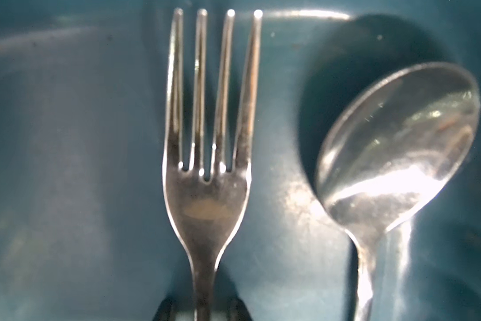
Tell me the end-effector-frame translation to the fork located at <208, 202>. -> right: 0.1 in, then up: 1.6 in, then forward: 0.2 in
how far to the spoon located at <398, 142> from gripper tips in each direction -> right: 1.8 in, then up: 2.3 in, then forward: 0.0 in
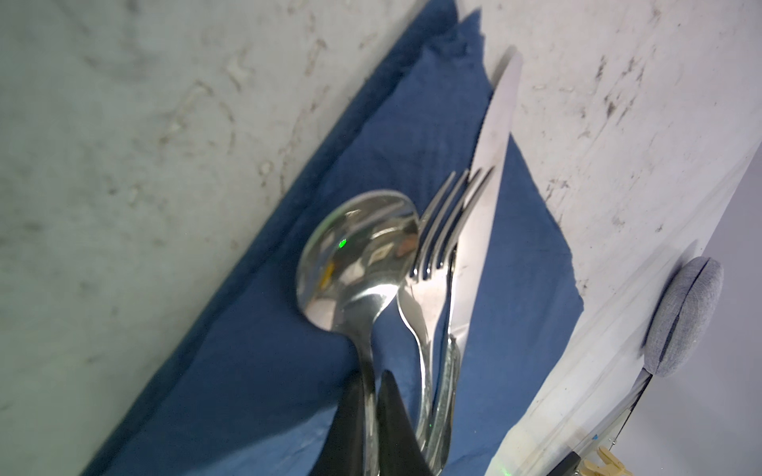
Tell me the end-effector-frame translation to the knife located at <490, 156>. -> right: 1.5 in, then up: 2.7 in, then forward: 1.1 in
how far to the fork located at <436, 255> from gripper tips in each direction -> right: 0.9 in, then up: 1.6 in, then forward: 0.7 in
